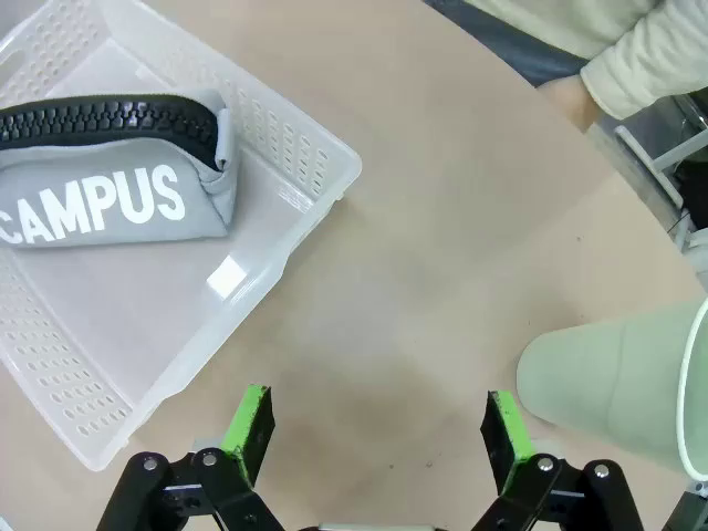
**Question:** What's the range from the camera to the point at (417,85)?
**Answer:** 29.5 cm

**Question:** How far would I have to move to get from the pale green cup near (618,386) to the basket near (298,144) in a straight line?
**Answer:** 20.4 cm

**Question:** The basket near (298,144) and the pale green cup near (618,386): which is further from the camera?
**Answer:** the basket

